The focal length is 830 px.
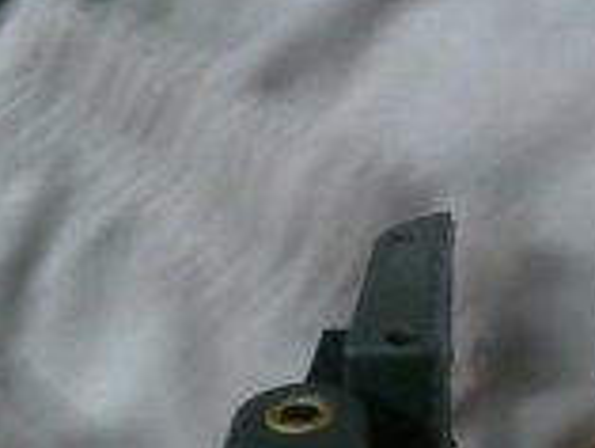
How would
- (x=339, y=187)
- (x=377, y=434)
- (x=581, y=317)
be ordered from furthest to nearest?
(x=339, y=187), (x=581, y=317), (x=377, y=434)

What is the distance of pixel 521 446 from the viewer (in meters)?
0.142

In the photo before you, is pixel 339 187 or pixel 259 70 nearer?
pixel 339 187

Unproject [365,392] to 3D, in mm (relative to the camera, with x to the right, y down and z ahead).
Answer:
(6, 15, 75)

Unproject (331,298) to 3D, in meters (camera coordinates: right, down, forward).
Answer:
(0.008, 0.016, 0.180)

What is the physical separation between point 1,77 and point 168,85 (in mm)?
41

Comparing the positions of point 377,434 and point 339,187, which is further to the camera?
point 339,187

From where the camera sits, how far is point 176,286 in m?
0.196

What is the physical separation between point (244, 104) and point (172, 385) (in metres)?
0.070

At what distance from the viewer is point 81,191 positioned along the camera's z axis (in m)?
0.217

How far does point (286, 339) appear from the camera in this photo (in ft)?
0.588

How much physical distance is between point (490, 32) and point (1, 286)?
137 millimetres

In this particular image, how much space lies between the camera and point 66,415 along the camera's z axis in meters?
0.189

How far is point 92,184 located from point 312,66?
0.064m

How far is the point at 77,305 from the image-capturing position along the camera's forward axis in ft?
0.667

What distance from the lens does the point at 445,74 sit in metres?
0.209

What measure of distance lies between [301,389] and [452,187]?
118 millimetres

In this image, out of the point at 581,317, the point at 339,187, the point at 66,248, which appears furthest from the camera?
the point at 66,248

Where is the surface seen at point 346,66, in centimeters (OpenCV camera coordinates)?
(1.4, -4.2, 22.4)

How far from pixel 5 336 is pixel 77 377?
0.025m

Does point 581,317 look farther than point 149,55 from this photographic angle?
No

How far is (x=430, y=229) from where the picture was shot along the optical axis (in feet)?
0.340

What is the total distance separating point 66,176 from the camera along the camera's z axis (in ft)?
0.719
